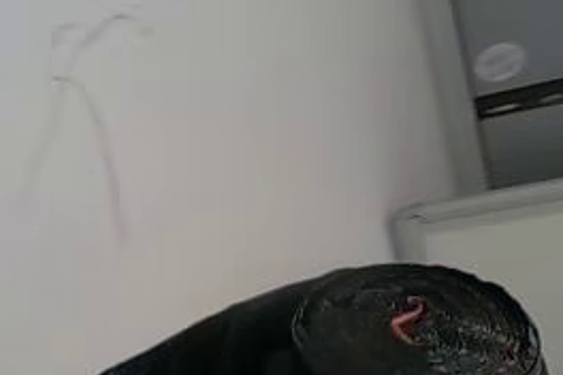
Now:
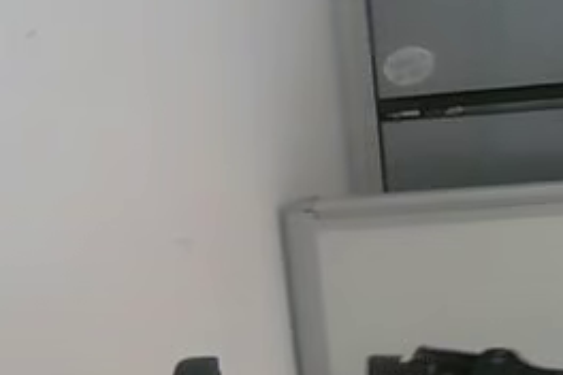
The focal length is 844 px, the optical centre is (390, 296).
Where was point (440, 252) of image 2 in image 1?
[542, 242]
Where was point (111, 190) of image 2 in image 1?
[228, 225]
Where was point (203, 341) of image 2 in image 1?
hidden
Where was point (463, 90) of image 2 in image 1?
[558, 78]
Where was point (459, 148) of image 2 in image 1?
[560, 134]
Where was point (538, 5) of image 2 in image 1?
out of view
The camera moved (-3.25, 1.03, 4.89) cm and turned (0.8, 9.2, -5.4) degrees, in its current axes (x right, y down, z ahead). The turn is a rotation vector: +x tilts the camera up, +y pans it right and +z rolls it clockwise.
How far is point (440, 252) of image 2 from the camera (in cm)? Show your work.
Match in image 1: (542, 242)
Lens distortion: small
With the camera's turn undone = (542, 242) rotated by (-0.8, -9.2, 5.4) degrees = (409, 263)
Parallax in x = 409 − 440 = -31 px
Pixels from centre = 409 − 390 = 19 px
Depth = (focal length × move right − pixels from centre × move ahead) ÷ parallax = (844 × (-3.25) − 19 × 4.89) ÷ (-31) = (-2743 − 92.91) ÷ (-31) = -2835.91 ÷ (-31) = 91.5 cm
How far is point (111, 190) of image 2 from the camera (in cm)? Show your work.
Match in image 1: (228, 225)
Lens distortion: small
With the camera's turn undone = (228, 225) rotated by (-0.8, -9.2, 5.4) degrees = (90, 212)
Parallax in y = 212 − 190 = 22 px
Pixels from centre = 212 − 296 = -84 px
Depth = (focal length × move down − pixels from centre × move ahead) ÷ parallax = (844 × 1.03 − (-84) × 4.89) ÷ 22 = (869.32 − (-410.76)) ÷ 22 = 1280.08 ÷ 22 = 58.2 cm
